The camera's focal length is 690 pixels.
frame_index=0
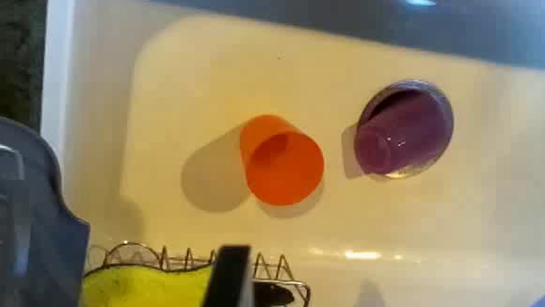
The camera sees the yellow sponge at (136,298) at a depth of 571mm.
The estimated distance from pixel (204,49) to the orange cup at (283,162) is 128mm.
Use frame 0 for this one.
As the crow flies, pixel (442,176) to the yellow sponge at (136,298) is 330mm.
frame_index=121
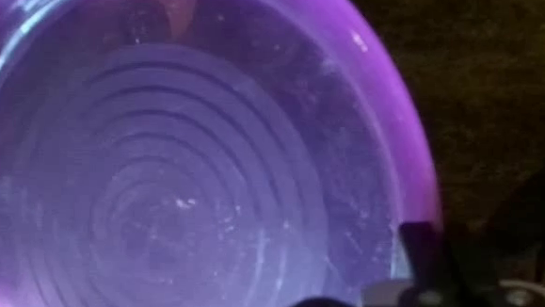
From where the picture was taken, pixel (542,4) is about 583mm away.
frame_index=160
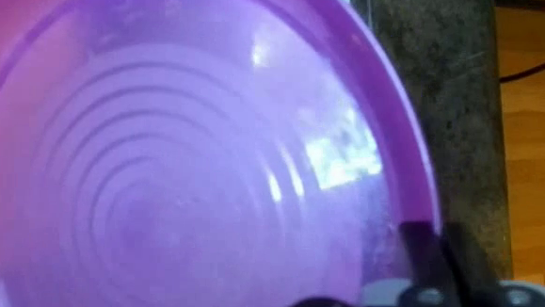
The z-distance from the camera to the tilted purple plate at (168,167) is 198mm.
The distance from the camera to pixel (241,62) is 193mm.
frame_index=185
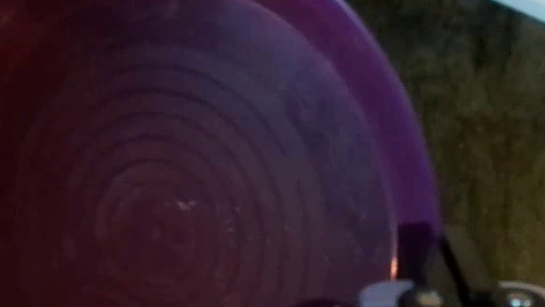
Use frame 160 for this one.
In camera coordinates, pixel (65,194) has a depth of 202mm.
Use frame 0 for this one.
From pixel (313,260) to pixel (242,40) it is 235mm.
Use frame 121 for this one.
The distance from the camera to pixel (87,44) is 200mm.
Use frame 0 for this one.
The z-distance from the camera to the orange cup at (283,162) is 663mm.
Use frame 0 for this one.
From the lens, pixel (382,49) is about 643mm away.
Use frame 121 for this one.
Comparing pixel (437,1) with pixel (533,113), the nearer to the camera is pixel (437,1).
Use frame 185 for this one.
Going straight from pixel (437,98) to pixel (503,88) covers 27mm.
